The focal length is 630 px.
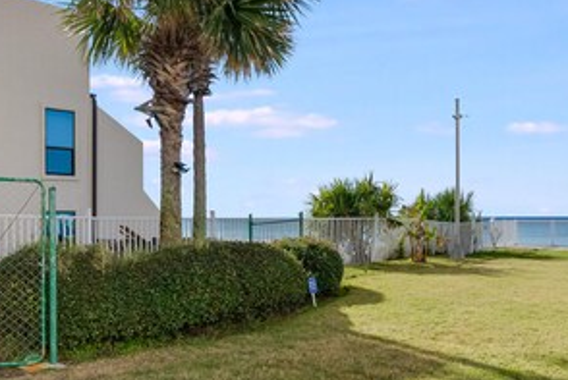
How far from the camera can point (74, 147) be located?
16.4 m

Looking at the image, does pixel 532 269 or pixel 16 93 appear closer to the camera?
pixel 16 93

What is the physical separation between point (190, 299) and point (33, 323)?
2.15 metres

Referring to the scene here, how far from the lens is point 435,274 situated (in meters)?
18.3

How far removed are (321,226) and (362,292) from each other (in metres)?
6.15

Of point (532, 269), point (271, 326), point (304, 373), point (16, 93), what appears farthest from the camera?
point (532, 269)

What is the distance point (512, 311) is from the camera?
1123 cm

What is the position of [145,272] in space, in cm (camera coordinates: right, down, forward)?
(-184, 110, 820)

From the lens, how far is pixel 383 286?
49.5ft

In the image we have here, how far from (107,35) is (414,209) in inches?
638

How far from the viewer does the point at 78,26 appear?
1085cm

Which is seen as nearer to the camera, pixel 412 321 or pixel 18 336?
pixel 18 336

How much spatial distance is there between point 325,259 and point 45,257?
6784 millimetres

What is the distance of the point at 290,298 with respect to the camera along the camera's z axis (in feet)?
35.6

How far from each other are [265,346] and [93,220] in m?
4.88

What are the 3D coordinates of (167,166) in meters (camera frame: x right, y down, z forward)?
(-1.92, -0.37, 10.22)

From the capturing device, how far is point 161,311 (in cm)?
822

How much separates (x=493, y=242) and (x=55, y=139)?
75.2ft

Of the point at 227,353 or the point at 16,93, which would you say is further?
the point at 16,93

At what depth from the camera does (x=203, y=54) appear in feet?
33.9

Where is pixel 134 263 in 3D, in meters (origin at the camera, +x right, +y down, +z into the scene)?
(-1.98, 0.97, 8.15)

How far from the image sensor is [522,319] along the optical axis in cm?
1041

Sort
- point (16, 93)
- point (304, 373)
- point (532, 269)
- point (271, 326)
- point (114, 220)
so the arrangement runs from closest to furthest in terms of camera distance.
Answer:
1. point (304, 373)
2. point (271, 326)
3. point (114, 220)
4. point (16, 93)
5. point (532, 269)
